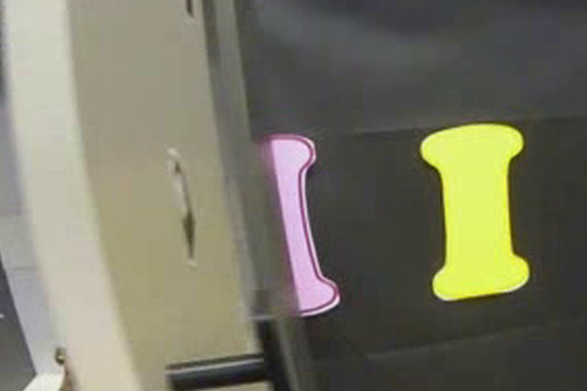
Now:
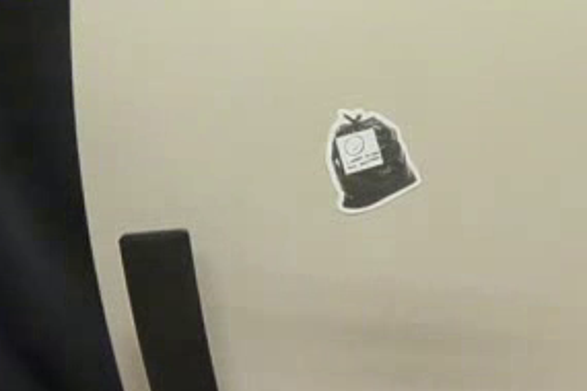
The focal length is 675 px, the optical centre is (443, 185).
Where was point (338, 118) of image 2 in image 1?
moved
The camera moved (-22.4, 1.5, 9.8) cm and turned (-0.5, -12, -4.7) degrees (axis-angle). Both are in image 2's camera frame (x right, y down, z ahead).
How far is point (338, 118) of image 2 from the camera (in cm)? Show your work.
In image 1: it moved, so can't triangulate
Depth by eye ≈ 28.5 cm
